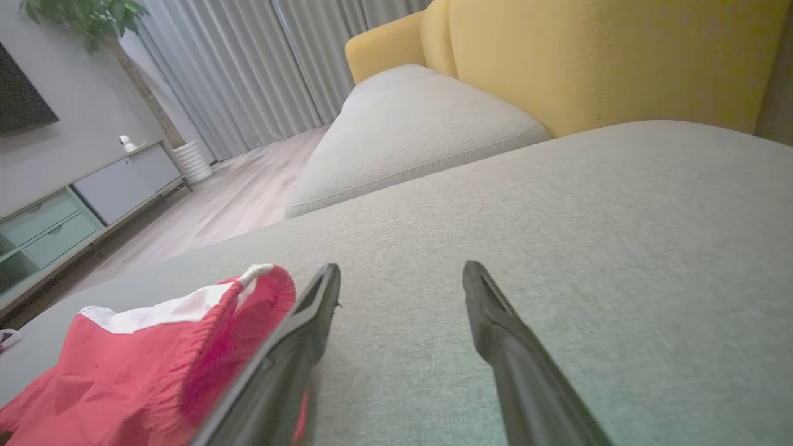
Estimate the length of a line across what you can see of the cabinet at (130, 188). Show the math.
Physical span ≈ 32.0 cm
Endpoints: (114, 163), (140, 203)
Span in pixels = √((140 - 114)² + (203 - 163)²) = 48 px
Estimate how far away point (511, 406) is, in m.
0.068
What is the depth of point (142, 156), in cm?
234.4
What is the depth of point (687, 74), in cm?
41.8
